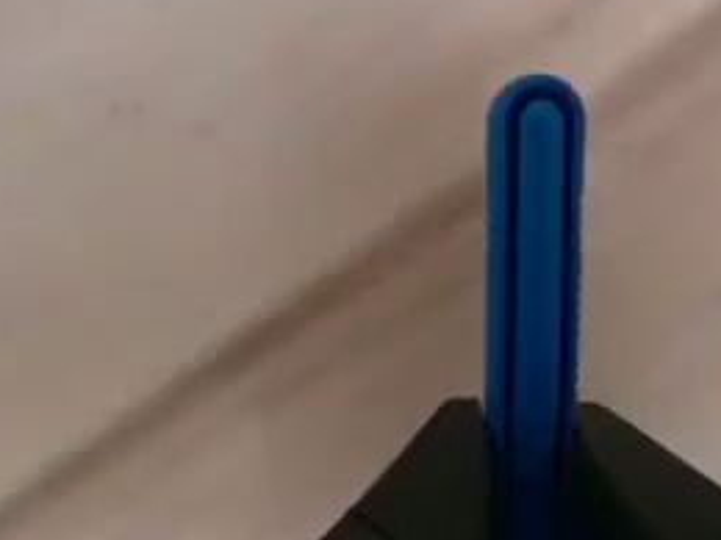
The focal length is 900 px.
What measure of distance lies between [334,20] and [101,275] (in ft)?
0.139

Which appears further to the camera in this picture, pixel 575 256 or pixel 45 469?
pixel 45 469

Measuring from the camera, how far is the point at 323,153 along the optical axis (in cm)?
11.2

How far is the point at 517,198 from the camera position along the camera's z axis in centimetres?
9.2

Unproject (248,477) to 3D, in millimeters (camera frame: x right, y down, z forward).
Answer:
(-14, 27, 117)

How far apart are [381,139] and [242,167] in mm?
17

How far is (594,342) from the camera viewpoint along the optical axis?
11.4 cm

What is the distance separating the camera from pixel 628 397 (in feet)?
0.376

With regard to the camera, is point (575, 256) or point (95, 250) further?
point (95, 250)

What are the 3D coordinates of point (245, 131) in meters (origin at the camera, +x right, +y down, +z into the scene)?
(-0.014, -0.017, 0.112)

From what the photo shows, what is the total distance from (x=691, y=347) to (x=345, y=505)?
0.164ft

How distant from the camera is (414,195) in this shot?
0.368 ft

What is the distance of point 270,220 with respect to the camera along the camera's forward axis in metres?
0.113

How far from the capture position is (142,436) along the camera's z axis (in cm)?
11.7

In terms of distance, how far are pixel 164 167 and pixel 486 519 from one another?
0.059m

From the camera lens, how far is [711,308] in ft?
0.370

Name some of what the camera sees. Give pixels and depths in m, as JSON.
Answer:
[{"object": "blue razor", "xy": [536, 314], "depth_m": 0.092}]
